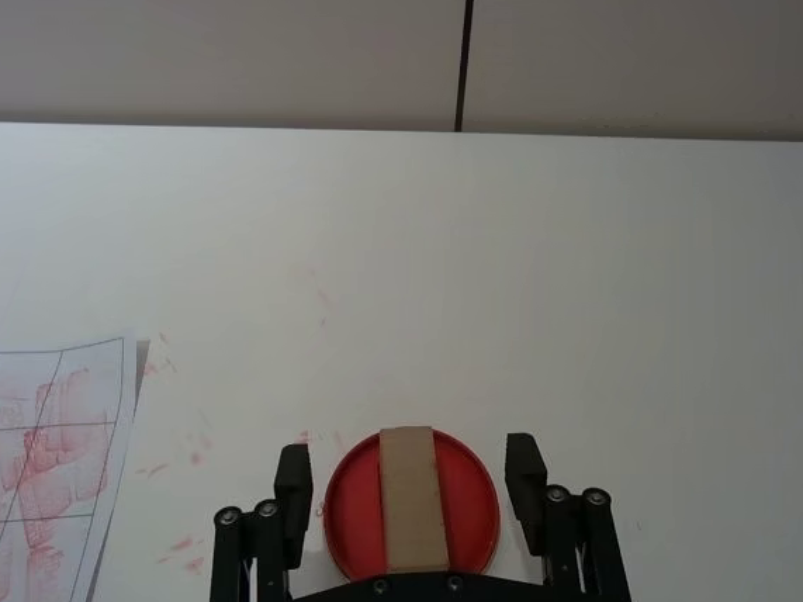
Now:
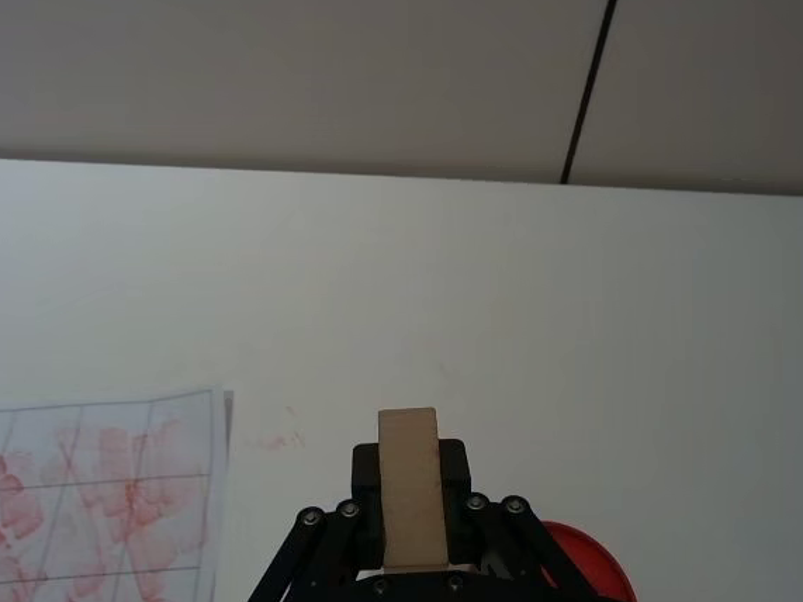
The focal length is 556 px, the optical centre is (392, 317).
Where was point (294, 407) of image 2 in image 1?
[209, 356]
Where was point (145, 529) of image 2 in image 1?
[40, 476]
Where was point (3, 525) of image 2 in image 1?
out of view
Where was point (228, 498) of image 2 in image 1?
[132, 445]
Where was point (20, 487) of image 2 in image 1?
out of view
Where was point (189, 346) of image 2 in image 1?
[105, 298]
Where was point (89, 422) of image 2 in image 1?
out of view
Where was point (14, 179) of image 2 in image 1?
out of view
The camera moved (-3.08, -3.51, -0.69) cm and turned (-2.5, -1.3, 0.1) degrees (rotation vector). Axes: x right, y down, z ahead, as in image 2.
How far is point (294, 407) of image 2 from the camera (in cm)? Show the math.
Same point in image 1: (209, 356)
Lens distortion: small
Without the rotation = (209, 356) rotated by (2.5, 1.3, -0.1) degrees = (223, 332)
Shift in y = 332 − 407 = -75 px
Pixels from centre = 332 − 317 = 15 px
Depth = (focal length × move down − pixels from centre × move ahead) ÷ shift = (556 × (-3.51) − 15 × (-0.69)) ÷ (-75) = (-1951.56 − (-10.35)) ÷ (-75) = -1941.21 ÷ (-75) = 25.9 cm
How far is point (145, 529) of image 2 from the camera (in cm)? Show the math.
Same point in image 1: (40, 476)
Lens distortion: small
Without the rotation = (40, 476) rotated by (2.5, 1.3, -0.1) degrees = (62, 449)
Shift in x = 62 − 145 = -83 px
Pixels from centre = 62 − 392 = -330 px
Depth = (focal length × move right − pixels from centre × move ahead) ÷ shift = (556 × (-3.08) − (-330) × (-0.69)) ÷ (-83) = (-1712.48 − 227.7) ÷ (-83) = -1940.18 ÷ (-83) = 23.4 cm
